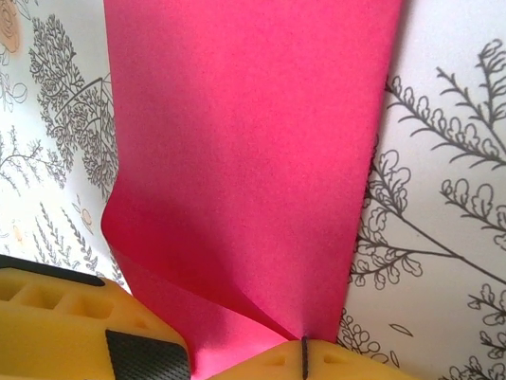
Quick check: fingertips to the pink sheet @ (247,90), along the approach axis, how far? 1.6 cm
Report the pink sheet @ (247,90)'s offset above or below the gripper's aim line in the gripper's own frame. up by 6.3 cm
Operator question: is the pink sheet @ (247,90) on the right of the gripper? no
